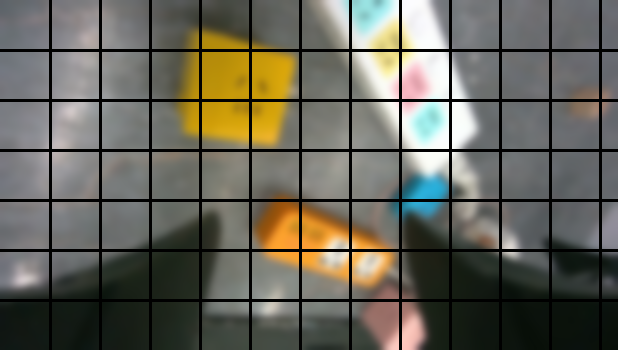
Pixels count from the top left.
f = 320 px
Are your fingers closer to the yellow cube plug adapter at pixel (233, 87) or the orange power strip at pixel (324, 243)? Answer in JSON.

{"result": "yellow cube plug adapter"}

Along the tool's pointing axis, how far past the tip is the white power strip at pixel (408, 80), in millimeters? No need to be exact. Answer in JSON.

{"result_mm": 153}

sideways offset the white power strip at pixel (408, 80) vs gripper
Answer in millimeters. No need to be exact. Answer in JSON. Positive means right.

{"right_mm": 84}

